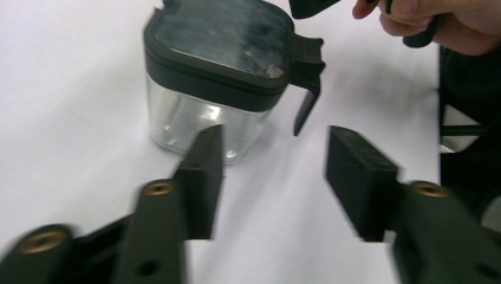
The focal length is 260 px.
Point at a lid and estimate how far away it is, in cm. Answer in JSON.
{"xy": [221, 56], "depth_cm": 12.4}
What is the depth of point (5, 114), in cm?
16.4
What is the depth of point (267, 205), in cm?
18.0
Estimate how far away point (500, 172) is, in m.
0.30
